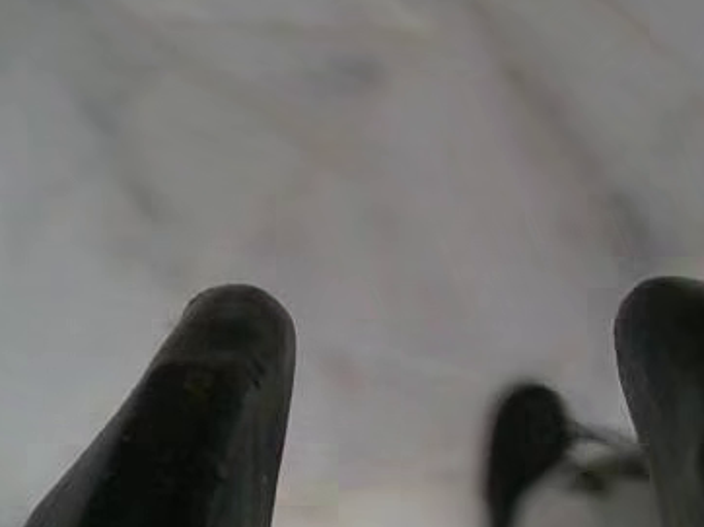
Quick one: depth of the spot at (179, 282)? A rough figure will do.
68 cm
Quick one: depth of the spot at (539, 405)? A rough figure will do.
58 cm
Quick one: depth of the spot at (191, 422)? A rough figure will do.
7 cm
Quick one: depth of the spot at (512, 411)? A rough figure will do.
60 cm
